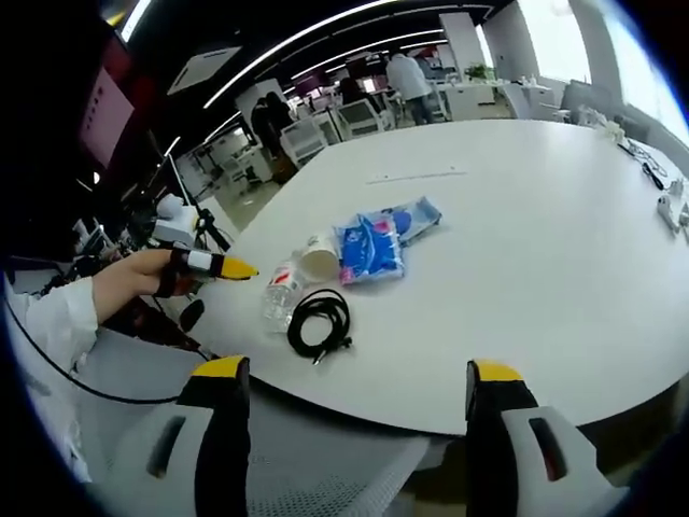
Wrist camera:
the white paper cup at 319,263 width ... 69 mm
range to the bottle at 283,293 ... 373 mm
